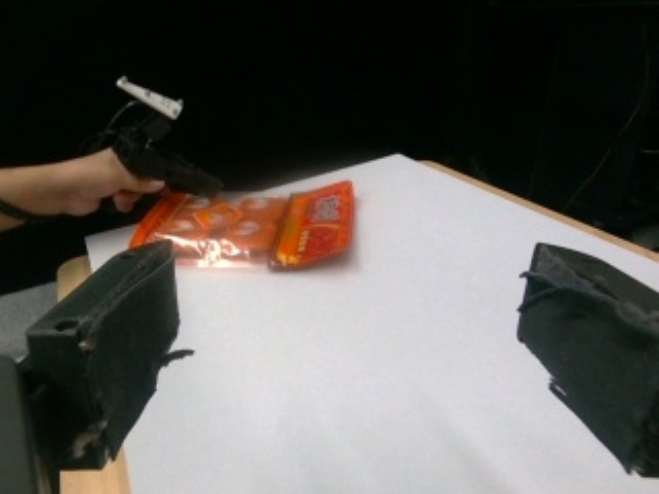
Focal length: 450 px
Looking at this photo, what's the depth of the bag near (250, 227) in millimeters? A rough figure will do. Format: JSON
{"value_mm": 522}
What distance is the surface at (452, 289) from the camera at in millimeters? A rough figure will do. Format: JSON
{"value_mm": 433}
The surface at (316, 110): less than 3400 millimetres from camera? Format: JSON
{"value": true}
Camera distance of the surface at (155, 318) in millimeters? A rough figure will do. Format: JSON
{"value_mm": 86}
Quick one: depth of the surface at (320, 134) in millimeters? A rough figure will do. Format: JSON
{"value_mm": 1429}
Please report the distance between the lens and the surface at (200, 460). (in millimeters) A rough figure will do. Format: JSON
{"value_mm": 288}
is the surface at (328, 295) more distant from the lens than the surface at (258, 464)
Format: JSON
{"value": true}
